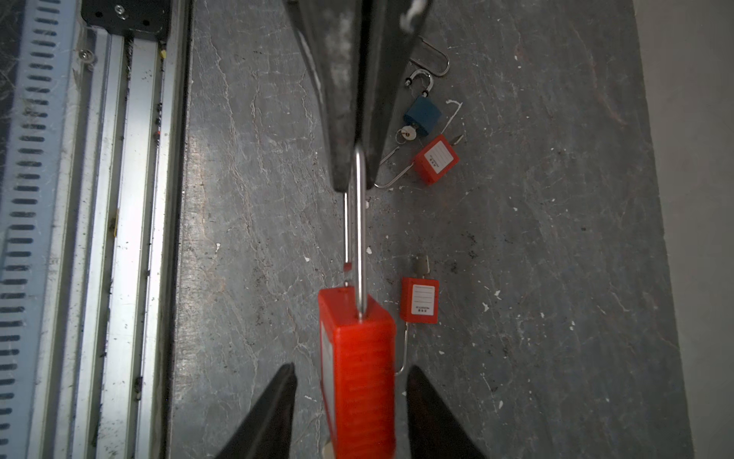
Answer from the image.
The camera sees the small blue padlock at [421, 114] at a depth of 31.9cm.
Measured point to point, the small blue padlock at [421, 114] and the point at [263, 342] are 30.5cm apart.
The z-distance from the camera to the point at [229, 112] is 28.1cm.
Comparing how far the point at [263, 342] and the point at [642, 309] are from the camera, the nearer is the point at [263, 342].
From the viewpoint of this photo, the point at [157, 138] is 26.7cm away.
